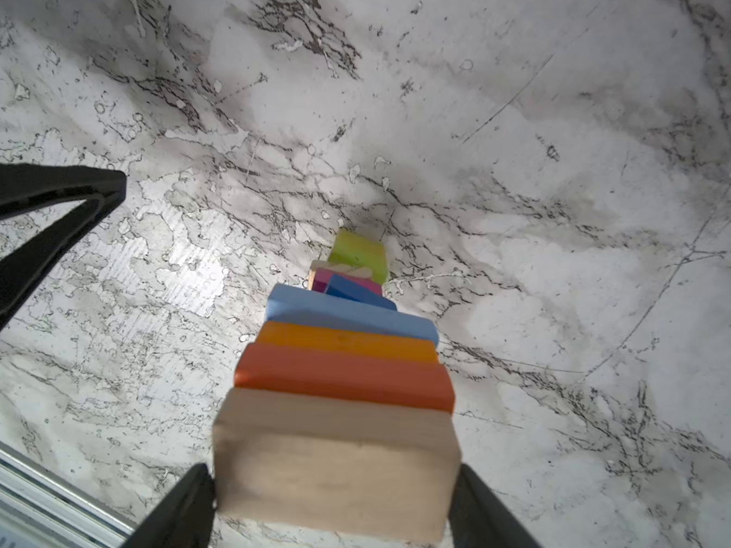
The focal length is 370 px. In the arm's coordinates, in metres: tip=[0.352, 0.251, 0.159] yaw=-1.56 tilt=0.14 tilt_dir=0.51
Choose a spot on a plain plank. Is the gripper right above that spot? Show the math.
Plain plank: at (335, 439)
Spot straight below the gripper: (329, 485)
Error right in the picture ≈ 0.002 m
Error up in the picture ≈ 0.018 m
Picture right, in the arm's axes = (cos(yaw), sin(yaw)) = (cos(-1.56), sin(-1.56)) = (0.011, -1.000)
Picture up, in the arm's axes = (-sin(yaw), cos(yaw)) = (1.000, 0.011)
Move = error right × picture right + error up × picture up = 0.002 × (0.011, -1.000) + 0.018 × (1.000, 0.011) = (0.018, -0.002) m
New position = tip + move = (0.352, 0.251) + (0.018, -0.002) = (0.370, 0.249) m
Length of the move = √(0.018² + (-0.002)²) = 0.018 m
Lined up (within 0.02 m)? 0.018 < 0.02, so yes
